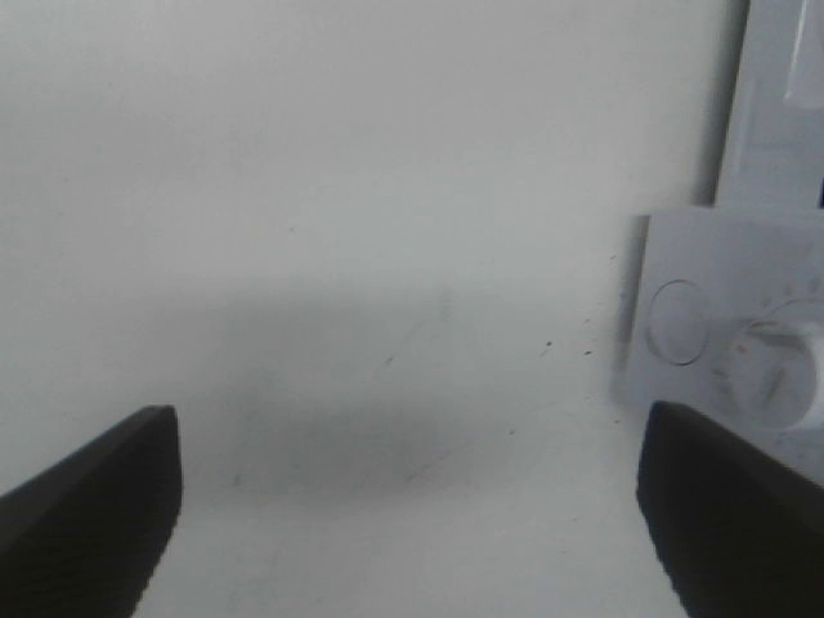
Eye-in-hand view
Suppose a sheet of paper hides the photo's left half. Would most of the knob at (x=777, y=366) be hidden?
no
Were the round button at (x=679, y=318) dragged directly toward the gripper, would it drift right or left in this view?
left
